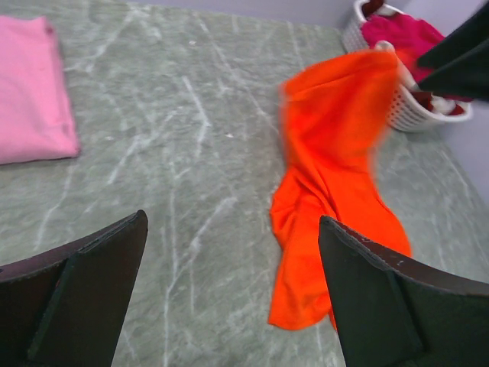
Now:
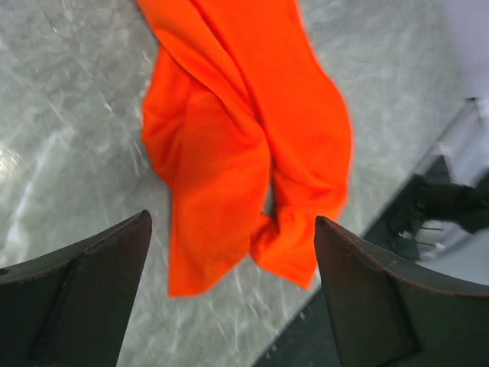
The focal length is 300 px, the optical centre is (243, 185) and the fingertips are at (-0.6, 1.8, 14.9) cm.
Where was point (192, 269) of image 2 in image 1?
[289, 305]
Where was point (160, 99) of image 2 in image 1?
[283, 195]
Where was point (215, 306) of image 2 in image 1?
[299, 352]
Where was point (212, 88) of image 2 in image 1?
[317, 194]
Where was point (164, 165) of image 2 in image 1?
[280, 231]
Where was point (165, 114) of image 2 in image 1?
[285, 203]
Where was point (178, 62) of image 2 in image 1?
[298, 179]
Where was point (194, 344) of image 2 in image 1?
out of view
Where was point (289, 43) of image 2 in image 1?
[360, 183]
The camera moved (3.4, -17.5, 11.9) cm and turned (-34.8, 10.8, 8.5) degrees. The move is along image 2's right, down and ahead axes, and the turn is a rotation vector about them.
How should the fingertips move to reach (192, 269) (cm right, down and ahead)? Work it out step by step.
Same point in image 1: (289, 305)
Lens distortion: small
With the camera's turn undone = (289, 305) rotated by (34.8, -10.8, -8.5) degrees = (233, 112)
Parallax in y = 112 − 269 = -157 px
Pixels from centre = 112 − 185 = -73 px
Depth = (focal length × move down − pixels from centre × move ahead) / parallax = (300 × (-17.5) − (-73) × 11.9) / (-157) = (-5250 − (-868.7)) / (-157) = -4381.3 / (-157) = 27.9 cm
Right of the camera = (x − centre x) × depth / focal length = (192 − 243) × 27.9 / 300 = -4.7 cm
Down from the camera = (y − centre y) × depth / focal length = (269 − 185) × 27.9 / 300 = 7.8 cm
From the fingertips = (right, down, depth) − fingertips = (-4.7, 7.8, 27.9) − (-0.6, 1.8, 14.9) = (-4.1, 6.0, 13.0) cm
Between the fingers? no
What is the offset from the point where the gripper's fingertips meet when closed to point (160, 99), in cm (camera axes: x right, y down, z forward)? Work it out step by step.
Same point in image 1: (283, 195)
Lens distortion: small
With the camera's turn undone = (283, 195) rotated by (34.8, -10.8, -8.5) degrees = (212, -11)
Parallax in y = -11 − 99 = -110 px
Pixels from centre = -11 − 185 = -196 px
Depth = (focal length × move down − pixels from centre × move ahead) / parallax = (300 × (-17.5) − (-196) × 11.9) / (-110) = (-5250 − (-2332.4)) / (-110) = -2917.6 / (-110) = 26.5 cm
Right of the camera = (x − centre x) × depth / focal length = (160 − 243) × 26.5 / 300 = -7.3 cm
Down from the camera = (y − centre y) × depth / focal length = (99 − 185) × 26.5 / 300 = -7.6 cm
From the fingertips = (right, down, depth) − fingertips = (-7.3, -7.6, 26.5) − (-0.6, 1.8, 14.9) = (-6.7, -9.4, 11.6) cm
Between the fingers? no
